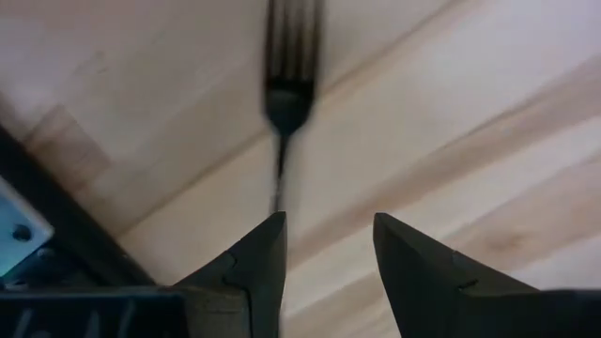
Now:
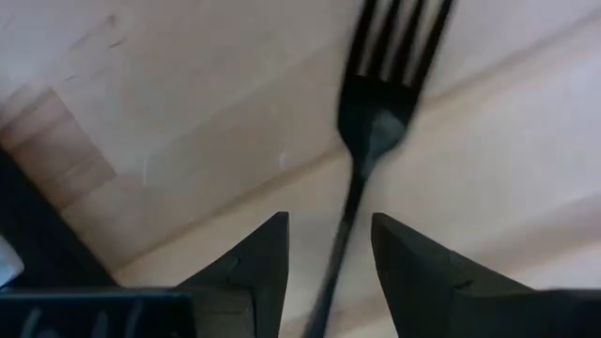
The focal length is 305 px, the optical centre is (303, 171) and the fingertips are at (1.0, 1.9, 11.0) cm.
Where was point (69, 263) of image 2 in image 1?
[85, 230]
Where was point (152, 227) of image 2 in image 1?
[143, 200]
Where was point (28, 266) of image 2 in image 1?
[57, 232]
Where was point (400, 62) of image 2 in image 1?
[299, 64]
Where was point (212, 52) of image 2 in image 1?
[170, 70]
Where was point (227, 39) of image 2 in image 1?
[179, 61]
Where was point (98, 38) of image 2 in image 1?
[88, 68]
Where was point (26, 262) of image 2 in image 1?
[56, 228]
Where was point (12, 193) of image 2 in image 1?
[39, 182]
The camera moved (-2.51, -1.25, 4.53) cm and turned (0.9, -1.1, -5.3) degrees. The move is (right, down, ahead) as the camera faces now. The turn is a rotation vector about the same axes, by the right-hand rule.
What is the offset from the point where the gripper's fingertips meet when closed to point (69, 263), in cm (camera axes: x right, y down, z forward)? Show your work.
Match in image 1: (85, 230)
Lens distortion: small
With the camera's turn undone = (85, 230) rotated by (-0.9, 1.1, 5.3) degrees = (89, 214)
Disparity in y = 214 - 263 = -49 px
Pixels from centre = 214 - 171 = 43 px
Depth = (focal length * move down - pixels from centre * move ahead) / disparity = (305 * (-1.25) - 43 * 4.53) / (-49) = (-381.25 - 194.79) / (-49) = -576.04 / (-49) = 11.8 cm
Right of the camera = (x - centre x) * depth / focal length = (69 - 303) * 11.8 / 305 = -9.1 cm
Down from the camera = (y - centre y) * depth / focal length = (263 - 171) * 11.8 / 305 = 3.6 cm
Offset = (right, down, depth) - fingertips = (-9.1, 3.6, 11.8) - (1.0, 1.9, 11.0) = (-10.1, 1.7, 0.8) cm
If I closed now, would that point be between the fingertips? no
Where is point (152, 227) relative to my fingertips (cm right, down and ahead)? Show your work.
Match in image 1: (143, 200)
Lens distortion: small
With the camera's turn undone = (143, 200) rotated by (-0.9, 1.1, 5.3) degrees = (148, 190)
Disparity in y = 190 - 227 = -37 px
Pixels from centre = 190 - 171 = 19 px
Depth = (focal length * move down - pixels from centre * move ahead) / disparity = (305 * (-1.25) - 19 * 4.53) / (-37) = (-381.25 - 86.07) / (-37) = -467.32 / (-37) = 12.6 cm
Right of the camera = (x - centre x) * depth / focal length = (152 - 303) * 12.6 / 305 = -6.2 cm
Down from the camera = (y - centre y) * depth / focal length = (227 - 171) * 12.6 / 305 = 2.3 cm
Offset = (right, down, depth) - fingertips = (-6.2, 2.3, 12.6) - (1.0, 1.9, 11.0) = (-7.2, 0.4, 1.6) cm
If I closed now, would that point be between the fingertips? no
